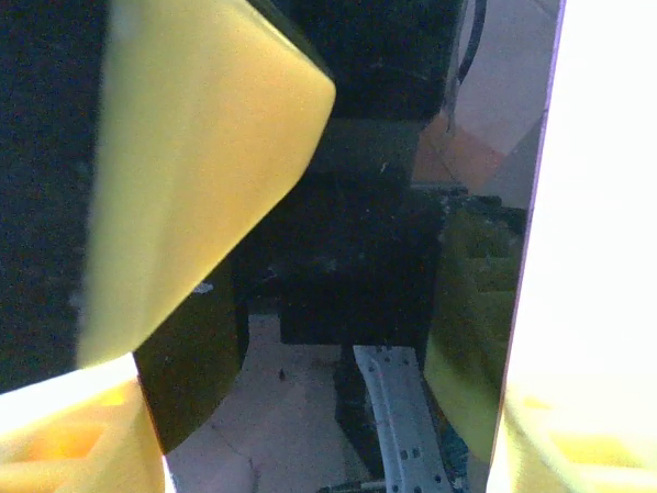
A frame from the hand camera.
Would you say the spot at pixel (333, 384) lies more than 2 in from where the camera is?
yes
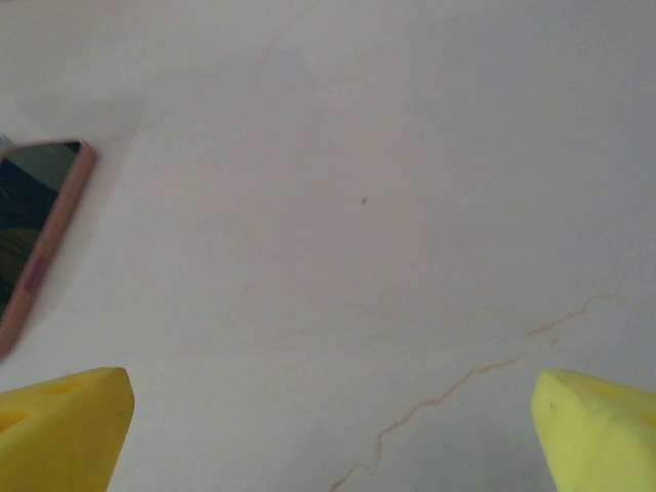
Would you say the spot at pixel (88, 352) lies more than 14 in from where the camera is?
no
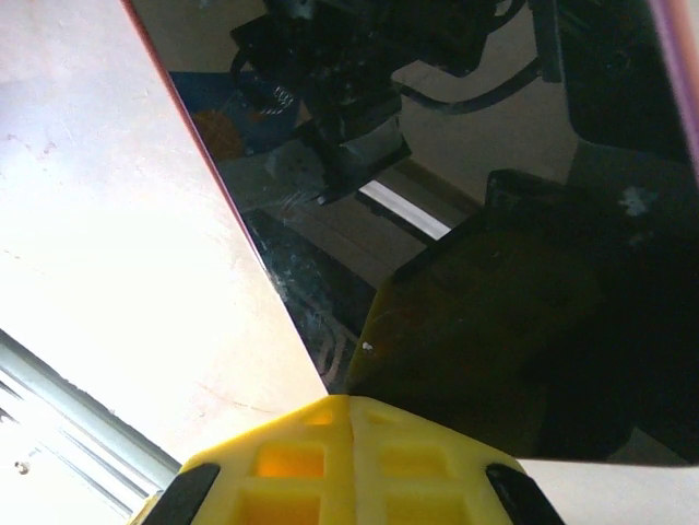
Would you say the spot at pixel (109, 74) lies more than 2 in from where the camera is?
yes
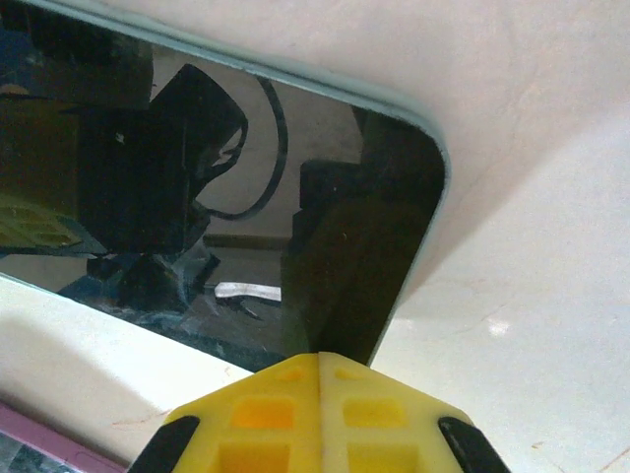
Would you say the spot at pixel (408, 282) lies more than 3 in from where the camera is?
yes
